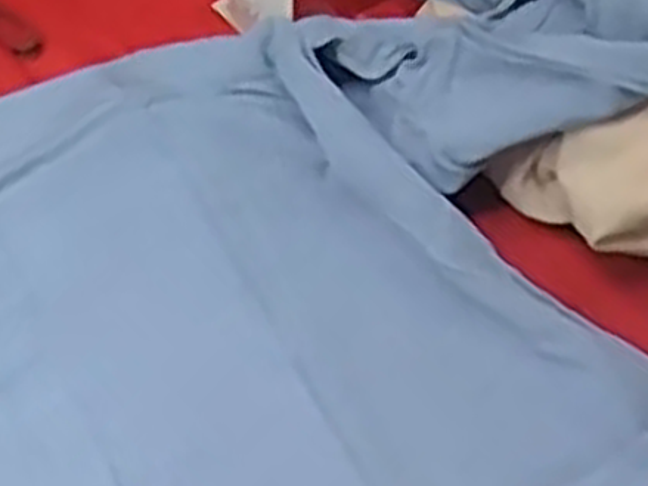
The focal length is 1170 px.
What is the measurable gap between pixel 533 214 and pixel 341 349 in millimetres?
110

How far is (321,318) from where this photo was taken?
52.4 cm

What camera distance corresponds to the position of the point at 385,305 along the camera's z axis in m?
0.524

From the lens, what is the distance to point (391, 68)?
56.7 cm

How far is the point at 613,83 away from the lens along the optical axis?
488 millimetres

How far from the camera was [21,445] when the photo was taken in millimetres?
487

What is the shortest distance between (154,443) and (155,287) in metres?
0.073

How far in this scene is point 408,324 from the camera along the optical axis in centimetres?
51.9

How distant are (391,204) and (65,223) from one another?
149 mm

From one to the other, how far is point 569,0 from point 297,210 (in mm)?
150

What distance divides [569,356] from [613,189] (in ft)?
0.237

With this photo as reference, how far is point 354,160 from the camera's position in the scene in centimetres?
55.0

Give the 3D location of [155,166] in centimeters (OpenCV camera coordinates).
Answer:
(-7.9, -3.6, 54.8)

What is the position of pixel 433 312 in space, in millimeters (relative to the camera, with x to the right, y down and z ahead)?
(46, 29, 520)

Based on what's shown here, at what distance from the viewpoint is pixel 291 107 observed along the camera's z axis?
0.562m

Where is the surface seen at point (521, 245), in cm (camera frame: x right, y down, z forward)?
(8.9, 0.1, 55.3)

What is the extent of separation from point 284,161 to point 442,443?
0.486 feet

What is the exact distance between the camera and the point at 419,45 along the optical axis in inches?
21.92
